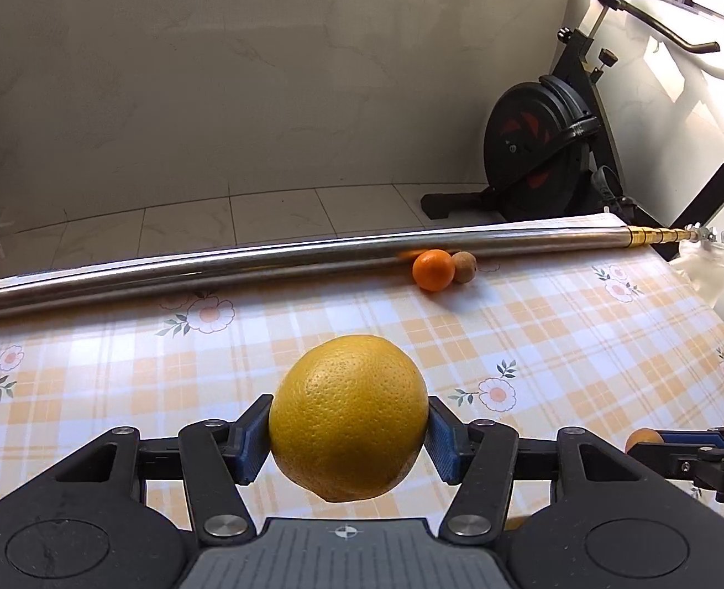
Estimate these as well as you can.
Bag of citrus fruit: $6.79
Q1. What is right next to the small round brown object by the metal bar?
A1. A small orange fruit is right next to it.

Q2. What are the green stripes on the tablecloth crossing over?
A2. The stripes are pale orange, not green.

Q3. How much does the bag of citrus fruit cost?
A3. The bag of citrus fruit costs $6.79.

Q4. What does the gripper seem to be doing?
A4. It seems to be picking up or moving a piece of fruit.

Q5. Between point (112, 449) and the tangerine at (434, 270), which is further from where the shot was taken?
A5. tangerine at (434, 270)

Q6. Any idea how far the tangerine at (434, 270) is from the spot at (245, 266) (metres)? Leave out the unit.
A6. 0.159

